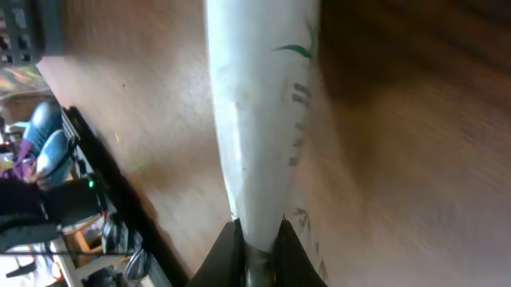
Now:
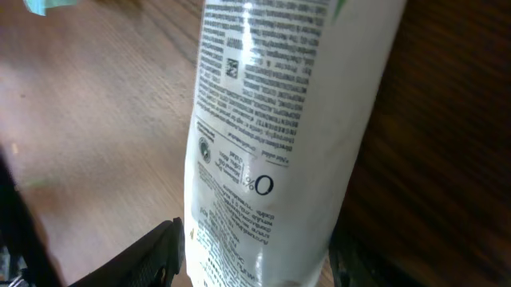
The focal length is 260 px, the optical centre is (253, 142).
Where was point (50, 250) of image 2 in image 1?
[160, 226]
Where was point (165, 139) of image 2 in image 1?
hidden
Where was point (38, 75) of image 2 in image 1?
[139, 63]
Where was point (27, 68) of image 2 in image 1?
[126, 59]
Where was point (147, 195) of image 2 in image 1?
hidden
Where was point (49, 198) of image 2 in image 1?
[156, 179]
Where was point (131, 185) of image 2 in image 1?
hidden
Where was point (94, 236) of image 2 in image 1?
[210, 210]
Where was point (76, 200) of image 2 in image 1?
[187, 178]
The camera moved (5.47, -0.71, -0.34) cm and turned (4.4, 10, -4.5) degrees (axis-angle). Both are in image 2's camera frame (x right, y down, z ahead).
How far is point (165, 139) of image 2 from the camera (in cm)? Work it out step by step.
Match in image 1: hidden, so can't triangulate
Depth by eye ≈ 15.2 cm
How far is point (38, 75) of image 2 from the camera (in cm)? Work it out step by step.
Match in image 1: (139, 63)
Lens distortion: small
Corrected for the turn = (139, 63) rotated by (-4.4, -10, 4.5) degrees = (90, 67)
Disparity in x = 90 − 38 = 52 px
Pixels from centre = 90 − 253 = -163 px
Depth = (focal length × move right − pixels from centre × move ahead) / disparity = (260 × 5.47 − (-163) × (-0.34)) / 52 = (1422.2 − 55.42) / 52 = 1366.78 / 52 = 26.3 cm
